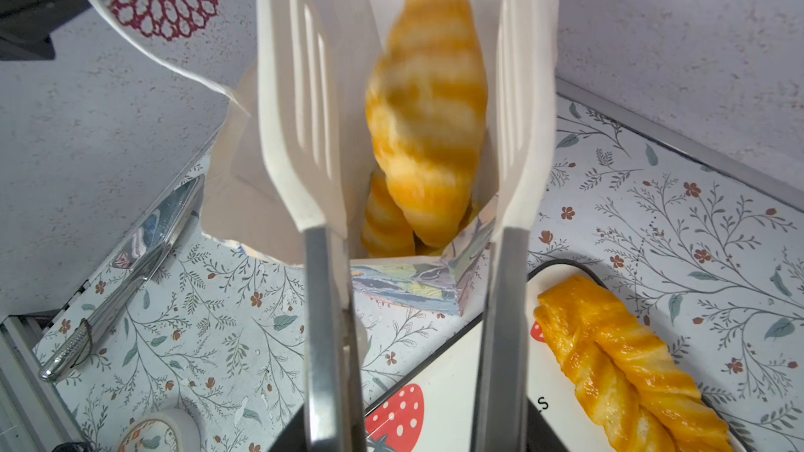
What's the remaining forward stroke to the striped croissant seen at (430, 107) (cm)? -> Estimated 11.4 centimeters.
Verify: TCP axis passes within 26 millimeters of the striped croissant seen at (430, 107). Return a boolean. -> False
